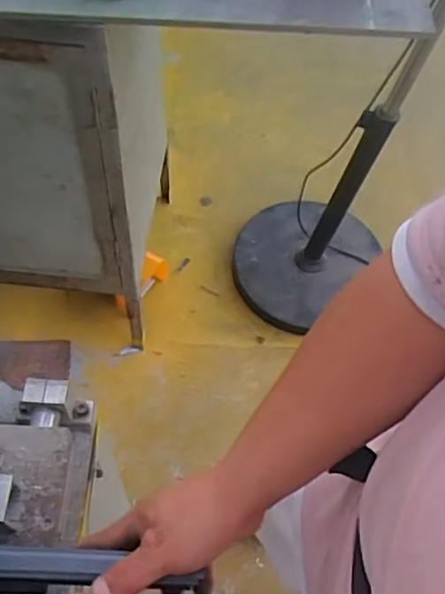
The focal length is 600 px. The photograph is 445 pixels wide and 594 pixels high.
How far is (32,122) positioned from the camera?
862mm

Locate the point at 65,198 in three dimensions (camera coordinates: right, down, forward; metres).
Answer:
(-0.272, -0.170, 1.024)

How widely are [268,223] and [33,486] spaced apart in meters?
1.33

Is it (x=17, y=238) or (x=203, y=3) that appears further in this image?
(x=17, y=238)

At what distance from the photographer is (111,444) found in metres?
1.34

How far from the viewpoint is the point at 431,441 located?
370 millimetres

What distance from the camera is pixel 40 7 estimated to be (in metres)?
0.72

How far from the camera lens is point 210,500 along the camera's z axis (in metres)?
0.45

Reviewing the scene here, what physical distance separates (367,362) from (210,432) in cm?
103.3

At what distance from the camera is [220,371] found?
1.52 metres

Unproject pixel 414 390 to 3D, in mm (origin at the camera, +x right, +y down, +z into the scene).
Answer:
(132, 64, 416)

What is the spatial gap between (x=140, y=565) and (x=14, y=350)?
111.5 cm

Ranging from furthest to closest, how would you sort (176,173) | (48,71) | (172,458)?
(176,173) → (172,458) → (48,71)

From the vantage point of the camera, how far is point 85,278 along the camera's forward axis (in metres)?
1.25

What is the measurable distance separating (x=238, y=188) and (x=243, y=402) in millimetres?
706

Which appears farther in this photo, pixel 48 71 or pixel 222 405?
pixel 222 405

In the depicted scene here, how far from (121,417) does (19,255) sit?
1.482 feet

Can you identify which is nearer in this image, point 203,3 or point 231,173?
point 203,3

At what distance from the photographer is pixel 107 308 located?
1.59 metres

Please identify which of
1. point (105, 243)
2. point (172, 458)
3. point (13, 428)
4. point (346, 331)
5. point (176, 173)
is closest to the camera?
point (346, 331)

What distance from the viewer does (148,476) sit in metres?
1.33

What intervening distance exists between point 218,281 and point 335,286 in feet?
1.07

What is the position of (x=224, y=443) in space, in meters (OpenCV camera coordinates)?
(0.004, 0.338, 1.387)
